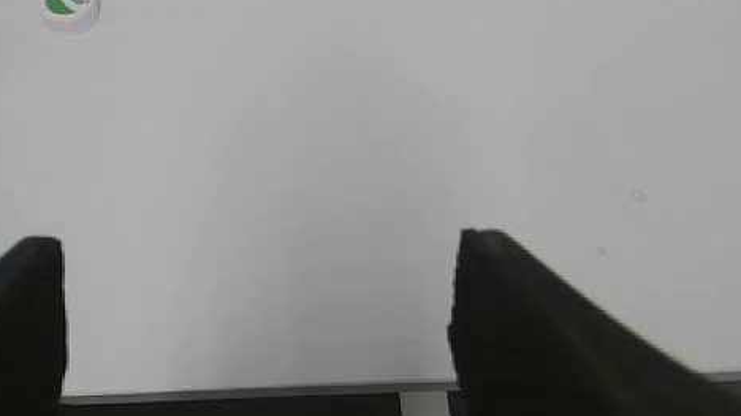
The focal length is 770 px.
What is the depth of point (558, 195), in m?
0.39
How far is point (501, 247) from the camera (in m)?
0.11
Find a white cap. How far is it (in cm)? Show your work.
Position in the image: (68, 8)
Edge pixels: (41, 7), (97, 7)
Span in the image = 97 − 41 = 56 px
Physical span ≈ 3.1 cm
Depth = focal length × physical span / span in the image = 770 × 3.1 / 56 = 42.6 cm
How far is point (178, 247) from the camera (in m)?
0.37
